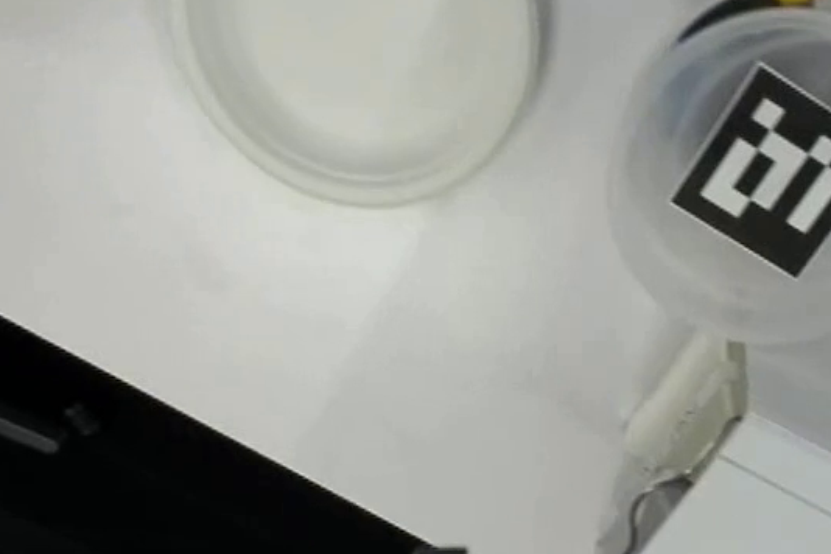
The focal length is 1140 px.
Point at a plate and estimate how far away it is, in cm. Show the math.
Pixel: (355, 25)
Opposite edges: (171, 37), (543, 37)
Apparent size = 543 − 171 = 372 px
Physical size ≈ 15.2 cm
Depth = focal length × physical size ÷ apparent size = 1140 × 15.2 ÷ 372 = 46.6 cm
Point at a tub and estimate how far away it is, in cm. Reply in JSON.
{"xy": [715, 265], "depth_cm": 42.3}
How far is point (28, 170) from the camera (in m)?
0.52
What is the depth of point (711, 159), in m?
0.40
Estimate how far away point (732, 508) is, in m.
0.42
